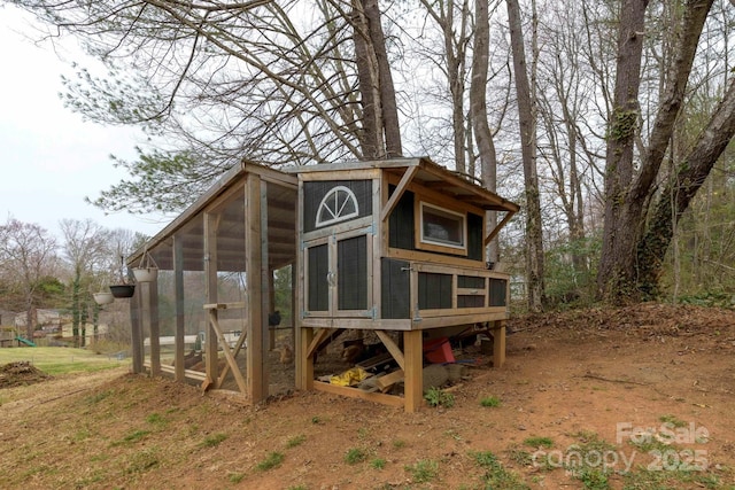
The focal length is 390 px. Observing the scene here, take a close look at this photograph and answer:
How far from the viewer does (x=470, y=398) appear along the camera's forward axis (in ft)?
12.9

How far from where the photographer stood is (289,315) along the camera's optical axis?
5.12m

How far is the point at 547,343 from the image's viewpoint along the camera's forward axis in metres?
6.23

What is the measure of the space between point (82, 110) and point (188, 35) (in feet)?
7.31

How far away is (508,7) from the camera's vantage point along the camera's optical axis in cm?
888

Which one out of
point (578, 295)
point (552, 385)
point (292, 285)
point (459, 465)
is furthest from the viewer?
point (578, 295)

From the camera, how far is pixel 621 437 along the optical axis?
9.09 ft

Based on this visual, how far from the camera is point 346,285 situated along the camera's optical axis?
4.26 metres

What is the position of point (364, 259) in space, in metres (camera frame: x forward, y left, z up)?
(4.09, 0.03, -0.16)

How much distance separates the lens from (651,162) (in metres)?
6.20

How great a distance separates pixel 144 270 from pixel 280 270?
7.86ft

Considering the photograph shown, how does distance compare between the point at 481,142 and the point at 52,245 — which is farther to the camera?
the point at 52,245

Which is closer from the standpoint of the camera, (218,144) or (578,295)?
(218,144)

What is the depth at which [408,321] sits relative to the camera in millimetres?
3736

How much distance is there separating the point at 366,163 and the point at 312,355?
8.05ft

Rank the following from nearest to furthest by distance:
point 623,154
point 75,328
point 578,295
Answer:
point 623,154, point 578,295, point 75,328

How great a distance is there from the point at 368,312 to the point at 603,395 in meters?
2.39

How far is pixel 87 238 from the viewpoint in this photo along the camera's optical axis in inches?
1077

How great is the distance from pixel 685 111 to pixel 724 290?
11.6 ft

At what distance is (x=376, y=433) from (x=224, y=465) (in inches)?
50.8

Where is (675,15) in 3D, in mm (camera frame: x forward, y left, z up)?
(6570, -5256, 3915)

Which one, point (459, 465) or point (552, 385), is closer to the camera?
point (459, 465)

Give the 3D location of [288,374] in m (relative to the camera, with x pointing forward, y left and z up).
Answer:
(5.30, 1.08, -1.78)
